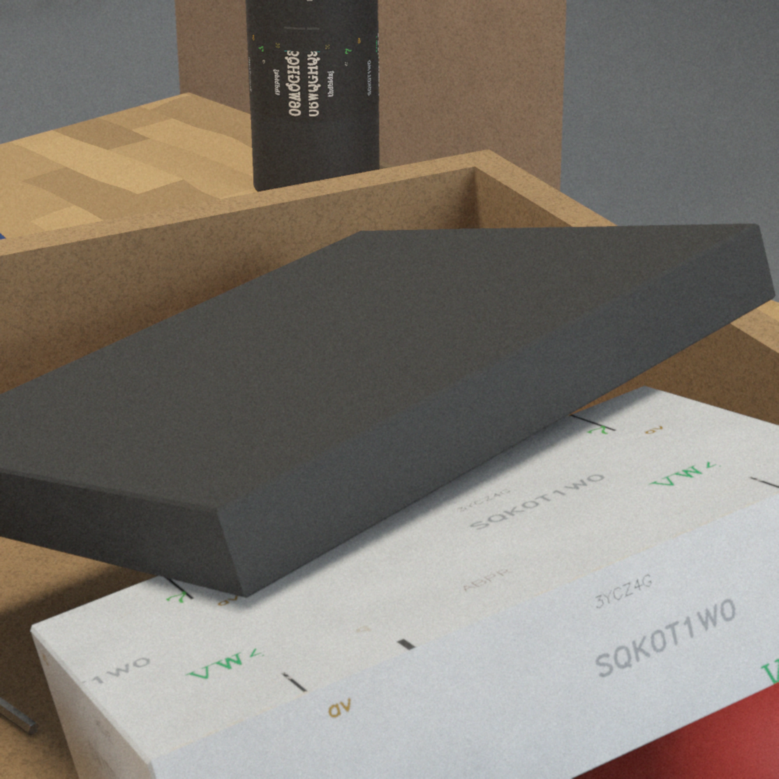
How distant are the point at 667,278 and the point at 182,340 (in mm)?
156

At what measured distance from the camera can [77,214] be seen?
2.905 feet

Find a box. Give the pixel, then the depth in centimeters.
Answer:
[350,389], 48.2 centimeters

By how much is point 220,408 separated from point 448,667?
0.449ft

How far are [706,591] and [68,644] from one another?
0.458 ft

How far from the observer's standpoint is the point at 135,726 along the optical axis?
37.8cm

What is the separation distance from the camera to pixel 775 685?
0.436m

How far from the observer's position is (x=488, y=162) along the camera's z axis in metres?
0.724

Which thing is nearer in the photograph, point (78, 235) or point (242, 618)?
point (242, 618)

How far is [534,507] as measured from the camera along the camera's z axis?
43.7 centimetres

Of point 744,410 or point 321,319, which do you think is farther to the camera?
point 744,410

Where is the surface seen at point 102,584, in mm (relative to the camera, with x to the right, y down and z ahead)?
(-88, 60, 598)

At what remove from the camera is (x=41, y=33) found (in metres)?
4.102

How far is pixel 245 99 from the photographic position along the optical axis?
2299 millimetres

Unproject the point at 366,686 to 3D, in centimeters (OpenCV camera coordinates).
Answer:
(-0.4, 5.8, 37.7)

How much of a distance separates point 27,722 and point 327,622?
15.8 cm

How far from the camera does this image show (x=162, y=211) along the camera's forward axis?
2.238ft

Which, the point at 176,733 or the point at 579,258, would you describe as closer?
the point at 176,733
